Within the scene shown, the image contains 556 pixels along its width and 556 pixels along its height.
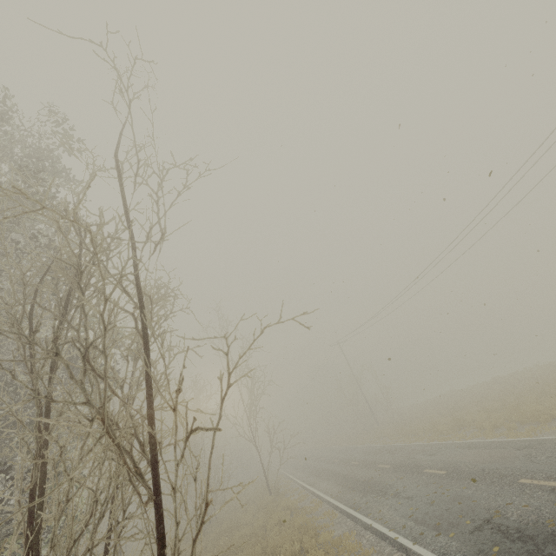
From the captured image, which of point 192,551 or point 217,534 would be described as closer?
point 192,551

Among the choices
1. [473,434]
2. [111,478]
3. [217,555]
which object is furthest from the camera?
[473,434]

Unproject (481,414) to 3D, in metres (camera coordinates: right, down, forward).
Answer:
(12.29, 8.25, 16.77)

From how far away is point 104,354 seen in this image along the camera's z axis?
3.29 m

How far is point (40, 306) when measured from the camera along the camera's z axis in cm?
437

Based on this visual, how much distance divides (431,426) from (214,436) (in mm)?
24062

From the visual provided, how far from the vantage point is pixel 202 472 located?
21.7 metres

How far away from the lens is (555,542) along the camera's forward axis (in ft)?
17.4

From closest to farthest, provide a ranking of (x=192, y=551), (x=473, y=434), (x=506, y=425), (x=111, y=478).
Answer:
(x=192, y=551)
(x=111, y=478)
(x=506, y=425)
(x=473, y=434)

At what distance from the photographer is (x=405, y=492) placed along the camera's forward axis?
10.8 meters

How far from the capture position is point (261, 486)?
27812 mm

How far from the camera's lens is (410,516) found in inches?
345

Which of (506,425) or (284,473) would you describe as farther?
(284,473)

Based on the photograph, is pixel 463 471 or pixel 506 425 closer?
pixel 463 471

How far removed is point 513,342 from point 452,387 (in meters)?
32.5

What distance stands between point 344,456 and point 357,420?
1472 centimetres

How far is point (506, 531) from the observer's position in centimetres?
619

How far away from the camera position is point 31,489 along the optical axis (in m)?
3.51
